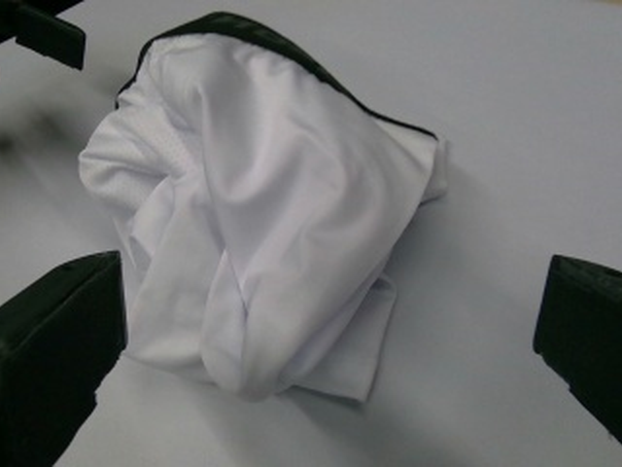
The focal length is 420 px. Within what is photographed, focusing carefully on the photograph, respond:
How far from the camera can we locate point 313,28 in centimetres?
31.2

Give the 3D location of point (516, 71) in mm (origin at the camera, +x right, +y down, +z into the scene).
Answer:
(114, -90, 241)

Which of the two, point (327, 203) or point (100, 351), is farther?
point (327, 203)

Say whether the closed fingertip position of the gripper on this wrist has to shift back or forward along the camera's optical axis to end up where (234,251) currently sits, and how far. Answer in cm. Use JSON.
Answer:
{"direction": "forward", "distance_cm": 3.2}

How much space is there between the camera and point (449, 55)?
0.26 metres

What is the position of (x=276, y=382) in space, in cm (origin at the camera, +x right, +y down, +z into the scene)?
(-1.1, 4.5, 12.8)

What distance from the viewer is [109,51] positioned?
35.5 centimetres

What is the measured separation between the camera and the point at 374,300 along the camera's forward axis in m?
0.17

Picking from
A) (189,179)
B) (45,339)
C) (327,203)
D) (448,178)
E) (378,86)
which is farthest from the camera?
(378,86)

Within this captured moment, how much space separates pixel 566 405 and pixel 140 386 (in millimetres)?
150

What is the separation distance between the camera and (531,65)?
9.51 inches

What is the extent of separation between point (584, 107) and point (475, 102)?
50mm

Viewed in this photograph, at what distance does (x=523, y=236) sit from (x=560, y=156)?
5.1cm

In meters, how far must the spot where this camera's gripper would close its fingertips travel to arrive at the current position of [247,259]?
0.04

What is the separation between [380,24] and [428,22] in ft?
0.11

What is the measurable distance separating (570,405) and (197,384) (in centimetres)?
12.8

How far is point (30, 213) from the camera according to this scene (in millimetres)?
240

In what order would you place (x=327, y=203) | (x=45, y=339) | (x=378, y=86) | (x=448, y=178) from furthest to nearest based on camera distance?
(x=378, y=86)
(x=448, y=178)
(x=327, y=203)
(x=45, y=339)

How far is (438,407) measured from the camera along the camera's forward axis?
0.14m

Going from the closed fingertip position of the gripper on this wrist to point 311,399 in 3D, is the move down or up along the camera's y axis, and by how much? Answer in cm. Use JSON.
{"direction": "down", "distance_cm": 5.3}

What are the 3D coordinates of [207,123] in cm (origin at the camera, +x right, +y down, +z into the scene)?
(-3.6, -3.8, 14.4)

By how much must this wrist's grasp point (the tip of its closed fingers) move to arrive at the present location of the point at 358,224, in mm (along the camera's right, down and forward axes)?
(13, -9, 23)

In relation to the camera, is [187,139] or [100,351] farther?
[187,139]

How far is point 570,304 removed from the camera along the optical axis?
0.08 m

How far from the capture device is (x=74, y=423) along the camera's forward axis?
2.70 inches

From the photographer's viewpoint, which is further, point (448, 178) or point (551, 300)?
point (448, 178)
